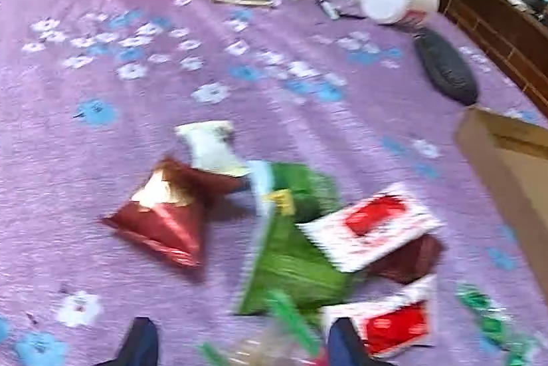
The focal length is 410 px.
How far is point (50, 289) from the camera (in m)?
0.173
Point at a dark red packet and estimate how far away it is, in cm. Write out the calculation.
Position in the image: (163, 217)
Opposite edges: (148, 247), (190, 166)
Size in pixels = √((190 − 148)² + (247 − 166)²) = 91 px
Actual size ≈ 4.5 cm
Depth = focal length × actual size ÷ size in pixels = 410 × 4.5 ÷ 91 = 20.3 cm
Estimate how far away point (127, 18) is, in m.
0.353
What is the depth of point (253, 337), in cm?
18.3
